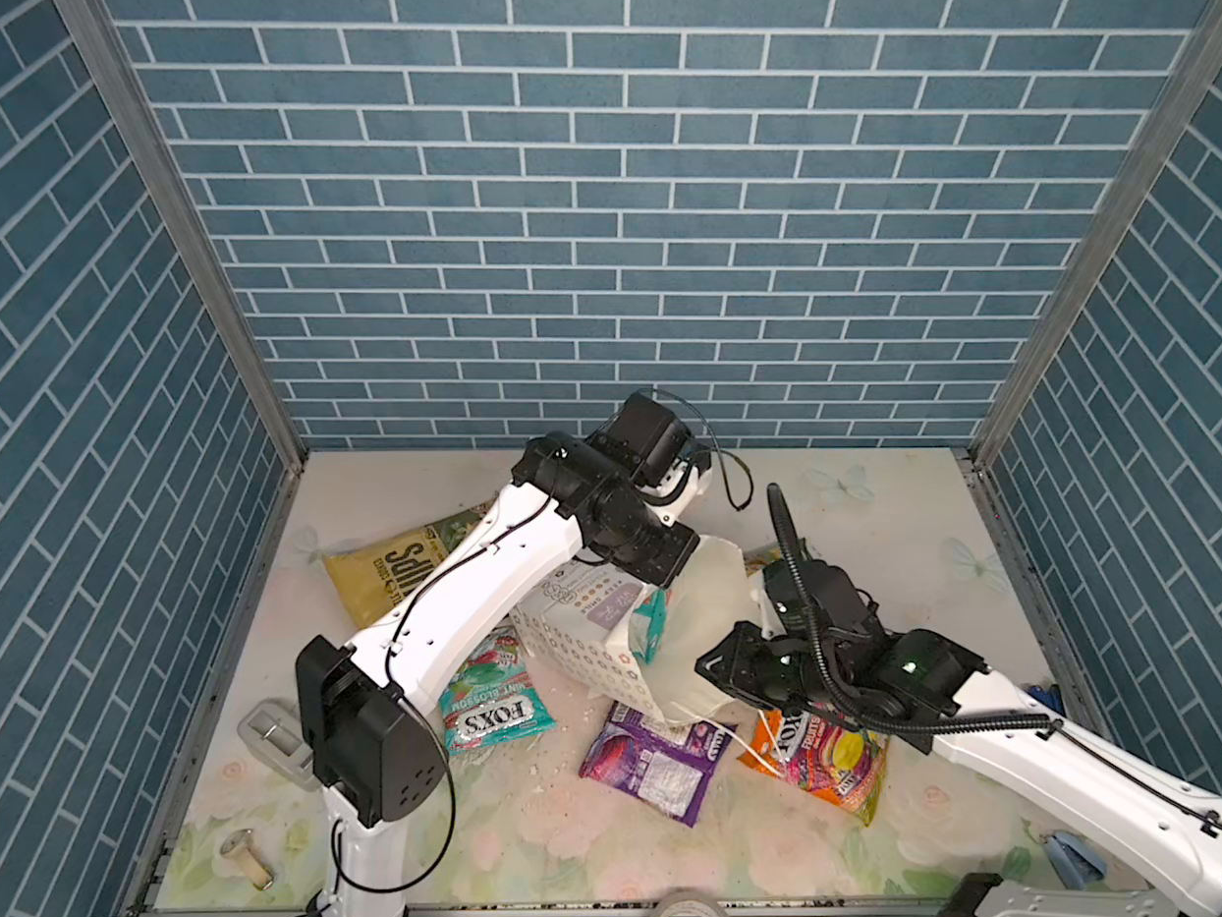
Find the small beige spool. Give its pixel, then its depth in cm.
(237, 844), 81.5 cm
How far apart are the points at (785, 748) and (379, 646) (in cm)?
57.0
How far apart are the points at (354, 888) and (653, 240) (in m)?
0.82
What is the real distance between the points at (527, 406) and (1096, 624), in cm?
89.7
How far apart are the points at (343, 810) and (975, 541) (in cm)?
98.9
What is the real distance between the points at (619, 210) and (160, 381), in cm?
62.2
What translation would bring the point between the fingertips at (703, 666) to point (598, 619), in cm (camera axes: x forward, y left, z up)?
3.3, 11.4, 4.6
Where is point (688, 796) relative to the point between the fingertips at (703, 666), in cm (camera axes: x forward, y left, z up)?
6.6, 1.0, -16.5
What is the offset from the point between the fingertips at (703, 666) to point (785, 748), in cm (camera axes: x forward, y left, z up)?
9.9, -11.1, -11.9
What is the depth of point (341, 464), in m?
1.24
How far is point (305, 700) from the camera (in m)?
0.50
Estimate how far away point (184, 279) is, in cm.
97.1
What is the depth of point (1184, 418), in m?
0.84
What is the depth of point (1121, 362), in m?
0.95
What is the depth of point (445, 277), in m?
1.02
